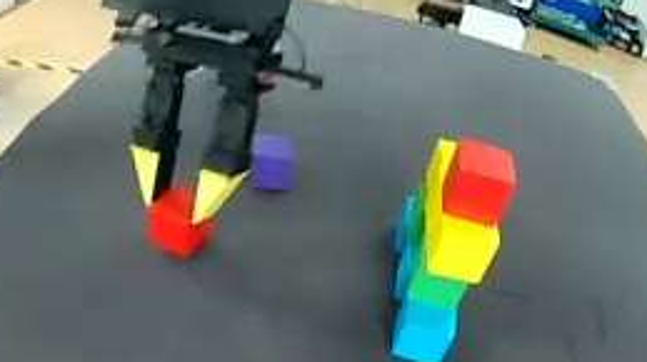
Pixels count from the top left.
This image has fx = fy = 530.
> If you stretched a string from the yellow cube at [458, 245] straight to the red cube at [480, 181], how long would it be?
0.04 meters.
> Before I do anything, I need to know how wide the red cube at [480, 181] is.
0.04 meters.
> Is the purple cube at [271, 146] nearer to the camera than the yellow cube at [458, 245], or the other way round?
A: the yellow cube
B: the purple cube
A: the yellow cube
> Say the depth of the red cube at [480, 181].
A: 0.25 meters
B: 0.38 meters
A: 0.25 meters
